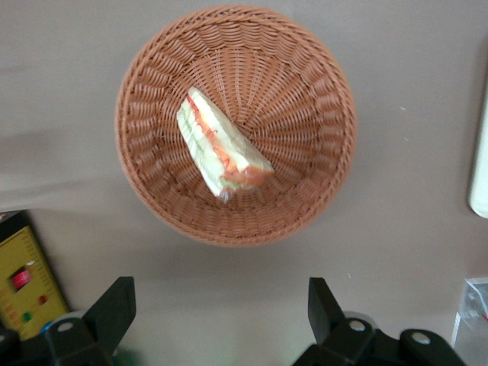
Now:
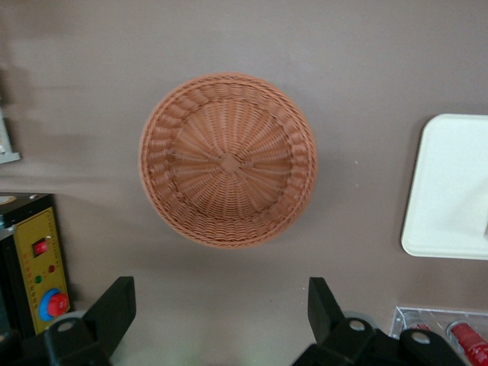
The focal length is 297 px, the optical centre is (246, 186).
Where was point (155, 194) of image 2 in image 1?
[148, 192]
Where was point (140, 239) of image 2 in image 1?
[143, 248]
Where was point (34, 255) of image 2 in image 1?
[15, 290]
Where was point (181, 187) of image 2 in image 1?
[179, 177]
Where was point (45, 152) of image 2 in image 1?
[2, 159]
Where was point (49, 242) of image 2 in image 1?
[33, 269]
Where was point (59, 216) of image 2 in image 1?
[39, 235]
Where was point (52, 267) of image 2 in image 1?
[43, 297]
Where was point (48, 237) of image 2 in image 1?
[29, 264]
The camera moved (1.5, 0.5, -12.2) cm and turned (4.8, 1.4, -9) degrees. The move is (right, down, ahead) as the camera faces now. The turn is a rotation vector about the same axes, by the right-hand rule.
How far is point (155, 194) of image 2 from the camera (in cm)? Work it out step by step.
Match in image 1: (148, 192)
Lens distortion: small
Corrected for the turn = (148, 192) rotated by (-4.8, -1.4, 9) degrees = (138, 201)
Disparity in x = 138 − 155 = -17 px
Pixels from centre = 138 − 246 = -108 px
Depth = (focal length × move right − pixels from centre × move ahead) ÷ disparity = (297 × 1.5 − (-108) × (-12.2)) ÷ (-17) = (445.5 − 1317.6) ÷ (-17) = -872.1 ÷ (-17) = 51.3 cm
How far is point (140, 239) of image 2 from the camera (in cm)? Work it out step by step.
Match in image 1: (143, 248)
Lens distortion: small
Corrected for the turn = (143, 248) rotated by (-4.8, -1.4, 9) degrees = (122, 257)
Disparity in x = 122 − 140 = -18 px
Pixels from centre = 122 − 246 = -124 px
Depth = (focal length × move right − pixels from centre × move ahead) ÷ disparity = (297 × 1.5 − (-124) × (-12.2)) ÷ (-18) = (445.5 − 1512.8) ÷ (-18) = -1067.3 ÷ (-18) = 59.3 cm
